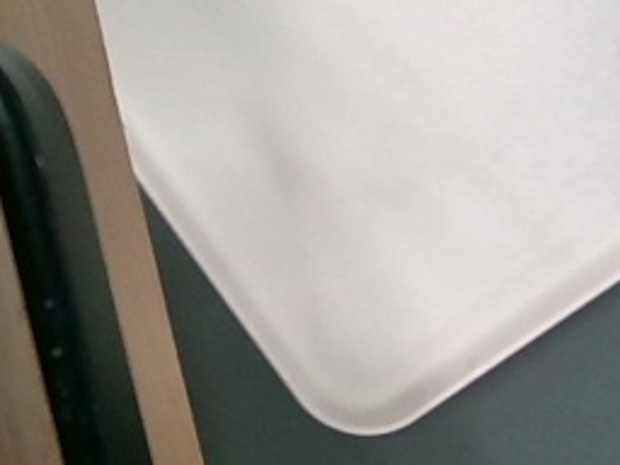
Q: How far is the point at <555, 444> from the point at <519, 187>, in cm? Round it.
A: 11 centimetres
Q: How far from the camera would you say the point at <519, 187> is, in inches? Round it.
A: 15 inches
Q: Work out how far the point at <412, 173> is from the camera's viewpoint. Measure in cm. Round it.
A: 38 centimetres
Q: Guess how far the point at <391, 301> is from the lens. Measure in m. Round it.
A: 0.39 metres
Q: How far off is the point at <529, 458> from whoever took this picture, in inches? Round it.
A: 15 inches
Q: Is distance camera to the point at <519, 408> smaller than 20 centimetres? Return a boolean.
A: false
